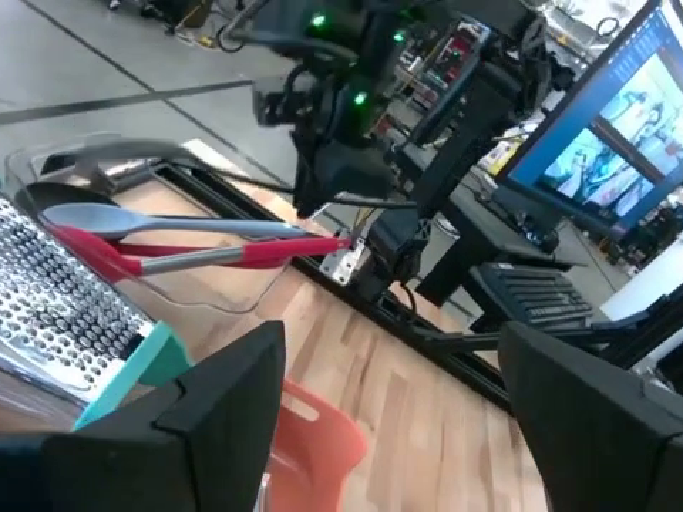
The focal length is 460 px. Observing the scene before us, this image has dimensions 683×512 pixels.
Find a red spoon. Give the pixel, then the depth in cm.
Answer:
(221, 255), 48.5 cm

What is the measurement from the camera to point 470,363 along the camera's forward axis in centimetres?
77.5

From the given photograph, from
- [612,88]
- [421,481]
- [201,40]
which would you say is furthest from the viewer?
[201,40]

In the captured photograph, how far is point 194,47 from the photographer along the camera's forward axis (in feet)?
13.422

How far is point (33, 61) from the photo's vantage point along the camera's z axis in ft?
8.099

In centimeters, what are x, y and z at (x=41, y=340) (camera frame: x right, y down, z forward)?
(-19.9, 5.6, 30.8)

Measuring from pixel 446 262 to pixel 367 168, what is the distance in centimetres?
71.5

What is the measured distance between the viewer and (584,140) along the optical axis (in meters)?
0.935

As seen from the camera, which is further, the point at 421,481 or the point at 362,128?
the point at 421,481

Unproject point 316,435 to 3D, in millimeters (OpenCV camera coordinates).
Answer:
(-23, 167, 425)

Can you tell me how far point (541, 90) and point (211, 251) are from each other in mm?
436

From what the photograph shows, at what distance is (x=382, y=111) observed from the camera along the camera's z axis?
41.1cm

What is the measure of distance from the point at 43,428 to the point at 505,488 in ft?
1.784

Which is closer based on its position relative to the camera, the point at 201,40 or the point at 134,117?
the point at 134,117

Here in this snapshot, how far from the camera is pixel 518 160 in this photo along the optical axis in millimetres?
909

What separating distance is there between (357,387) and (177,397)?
1.797 feet

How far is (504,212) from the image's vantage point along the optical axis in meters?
1.140

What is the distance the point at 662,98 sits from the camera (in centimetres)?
94.6
